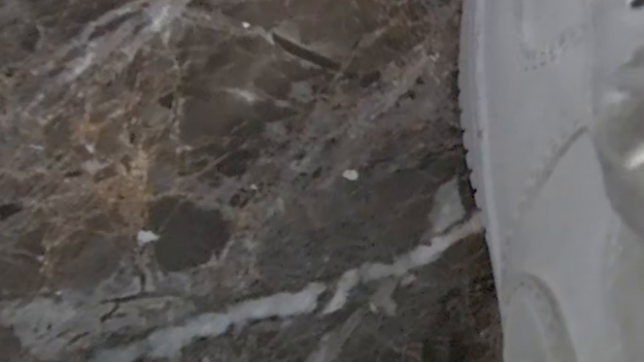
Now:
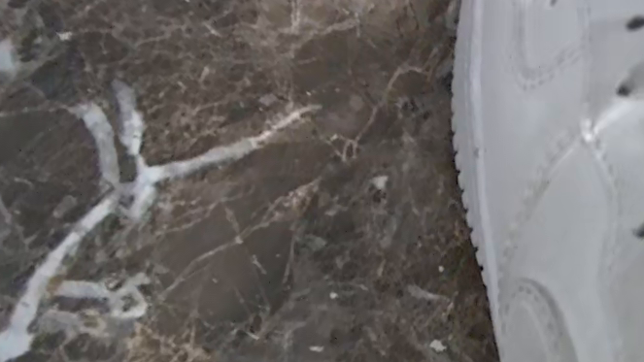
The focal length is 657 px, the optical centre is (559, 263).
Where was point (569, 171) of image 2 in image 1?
moved
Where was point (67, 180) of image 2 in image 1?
hidden
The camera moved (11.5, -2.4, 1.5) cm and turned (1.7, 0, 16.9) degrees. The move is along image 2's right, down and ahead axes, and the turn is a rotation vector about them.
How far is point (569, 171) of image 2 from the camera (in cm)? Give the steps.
Match in image 1: it moved, so can't triangulate
Depth ≈ 9.9 cm
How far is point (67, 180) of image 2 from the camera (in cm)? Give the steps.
Match in image 1: hidden, so can't triangulate
Depth ≈ 16.5 cm
